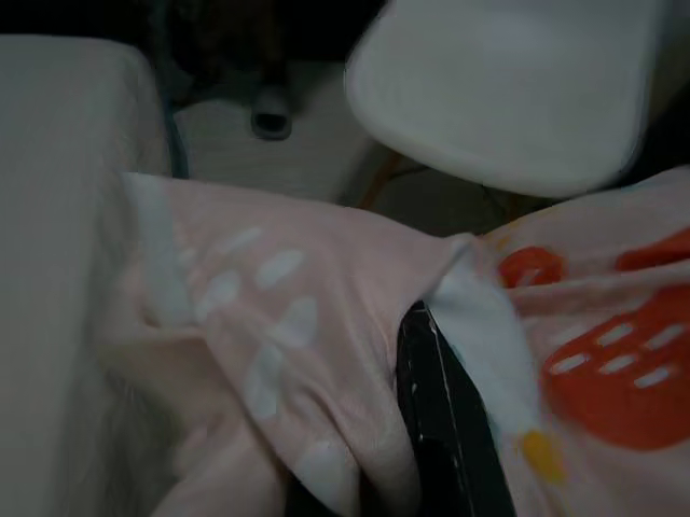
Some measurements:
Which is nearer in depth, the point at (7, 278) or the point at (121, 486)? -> the point at (121, 486)
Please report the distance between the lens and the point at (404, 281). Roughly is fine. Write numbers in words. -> ten centimetres
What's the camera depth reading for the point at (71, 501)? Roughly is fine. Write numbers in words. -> thirty-three centimetres
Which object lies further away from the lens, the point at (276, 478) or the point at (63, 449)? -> the point at (63, 449)
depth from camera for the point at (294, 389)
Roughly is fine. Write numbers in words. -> eight centimetres
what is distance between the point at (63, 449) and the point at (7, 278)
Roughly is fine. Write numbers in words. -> twenty centimetres
